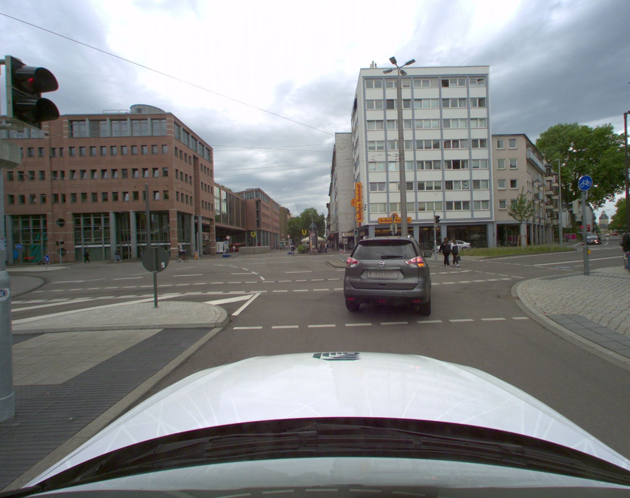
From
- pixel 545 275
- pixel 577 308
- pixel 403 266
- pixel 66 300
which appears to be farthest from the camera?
pixel 545 275

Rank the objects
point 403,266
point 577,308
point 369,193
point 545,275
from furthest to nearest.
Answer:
1. point 369,193
2. point 545,275
3. point 577,308
4. point 403,266

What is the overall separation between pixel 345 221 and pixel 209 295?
4523 centimetres

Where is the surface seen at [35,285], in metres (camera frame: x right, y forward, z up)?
(-13.86, 15.16, -1.76)

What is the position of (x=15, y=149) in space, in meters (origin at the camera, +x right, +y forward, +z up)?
(-2.73, 2.77, 0.90)

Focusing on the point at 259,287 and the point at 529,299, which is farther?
the point at 259,287

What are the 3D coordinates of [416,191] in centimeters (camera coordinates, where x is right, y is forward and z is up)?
(1387, 3786, 777)

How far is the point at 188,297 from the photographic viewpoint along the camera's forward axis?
880 cm

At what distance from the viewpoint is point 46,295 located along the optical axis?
11029mm

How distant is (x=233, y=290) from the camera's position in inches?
392

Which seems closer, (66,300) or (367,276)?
(367,276)

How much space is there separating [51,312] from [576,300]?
12.9 metres

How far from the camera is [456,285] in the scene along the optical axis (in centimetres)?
967

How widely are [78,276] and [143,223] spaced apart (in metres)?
29.8

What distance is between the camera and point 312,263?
79.5 ft

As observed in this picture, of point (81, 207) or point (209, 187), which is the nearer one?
point (81, 207)

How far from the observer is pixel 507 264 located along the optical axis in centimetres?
1587

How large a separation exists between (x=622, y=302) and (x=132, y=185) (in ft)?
158

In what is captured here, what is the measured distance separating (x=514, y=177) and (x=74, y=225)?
61702 millimetres

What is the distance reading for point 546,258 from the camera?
18198 mm

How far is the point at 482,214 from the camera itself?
37554 millimetres

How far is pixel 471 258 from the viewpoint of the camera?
20522mm

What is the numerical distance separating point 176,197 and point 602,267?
45.3 meters
